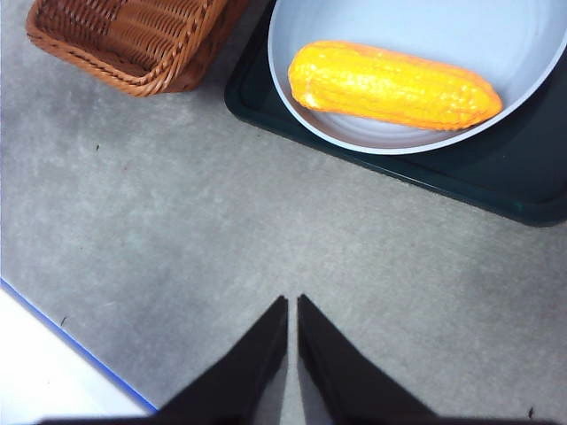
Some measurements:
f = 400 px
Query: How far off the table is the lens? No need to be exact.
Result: ~27 centimeters.
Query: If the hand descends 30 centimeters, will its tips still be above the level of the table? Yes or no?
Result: No.
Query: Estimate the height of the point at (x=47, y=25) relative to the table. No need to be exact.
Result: ~5 centimeters.
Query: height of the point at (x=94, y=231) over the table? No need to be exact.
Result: ~0 centimeters.
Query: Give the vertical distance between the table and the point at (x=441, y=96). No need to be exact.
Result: ~4 centimeters.
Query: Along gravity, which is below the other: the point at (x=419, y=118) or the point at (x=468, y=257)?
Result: The point at (x=468, y=257).
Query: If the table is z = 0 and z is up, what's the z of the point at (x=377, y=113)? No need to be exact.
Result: ~3 centimeters.
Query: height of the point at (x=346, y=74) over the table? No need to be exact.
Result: ~5 centimeters.
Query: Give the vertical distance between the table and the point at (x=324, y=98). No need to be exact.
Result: ~4 centimeters.
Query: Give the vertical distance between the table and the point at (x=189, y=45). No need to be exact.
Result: ~6 centimeters.
